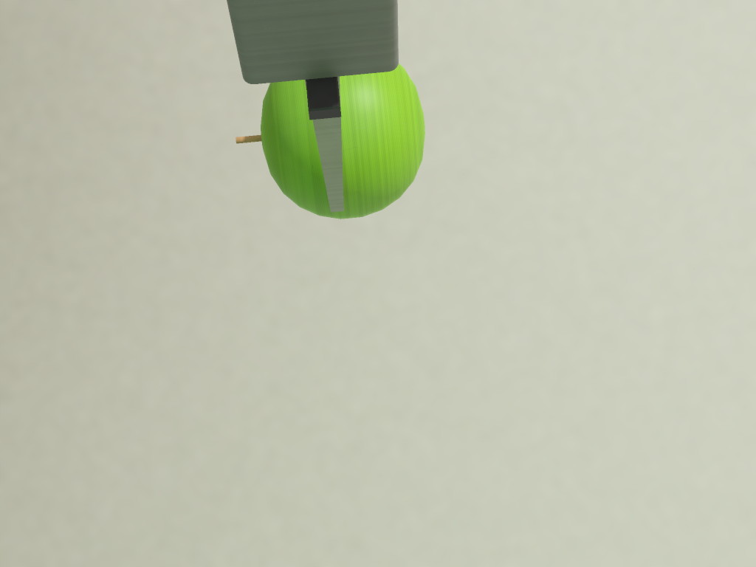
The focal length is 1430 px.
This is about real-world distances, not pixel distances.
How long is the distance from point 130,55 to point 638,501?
2.390 ft

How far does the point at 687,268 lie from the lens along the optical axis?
147.7 centimetres

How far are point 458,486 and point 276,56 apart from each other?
3.380 ft

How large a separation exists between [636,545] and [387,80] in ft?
3.055

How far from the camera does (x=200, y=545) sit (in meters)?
1.374

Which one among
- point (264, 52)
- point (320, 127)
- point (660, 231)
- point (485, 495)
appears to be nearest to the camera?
point (264, 52)

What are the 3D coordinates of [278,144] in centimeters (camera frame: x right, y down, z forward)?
(-3.7, -5.2, 53.4)

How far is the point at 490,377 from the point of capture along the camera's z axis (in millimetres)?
1435

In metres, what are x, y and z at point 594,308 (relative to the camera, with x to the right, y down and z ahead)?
(0.222, 0.025, 1.462)

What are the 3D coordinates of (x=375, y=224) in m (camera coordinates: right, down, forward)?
(-0.003, -0.062, 1.500)

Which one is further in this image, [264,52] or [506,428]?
[506,428]

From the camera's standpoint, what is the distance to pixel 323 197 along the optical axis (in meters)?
0.538

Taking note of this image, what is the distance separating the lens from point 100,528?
1.381 m

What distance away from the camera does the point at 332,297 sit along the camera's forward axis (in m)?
1.469

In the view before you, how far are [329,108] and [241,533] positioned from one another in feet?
3.331

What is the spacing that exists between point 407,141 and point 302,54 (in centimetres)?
13.7

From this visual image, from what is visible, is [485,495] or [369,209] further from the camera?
[485,495]

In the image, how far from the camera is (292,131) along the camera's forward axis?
0.528 metres

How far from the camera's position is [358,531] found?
1.377 metres

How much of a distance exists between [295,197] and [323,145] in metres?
0.068

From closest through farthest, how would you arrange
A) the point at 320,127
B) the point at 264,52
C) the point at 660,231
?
the point at 264,52, the point at 320,127, the point at 660,231

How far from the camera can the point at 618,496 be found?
4.552 feet
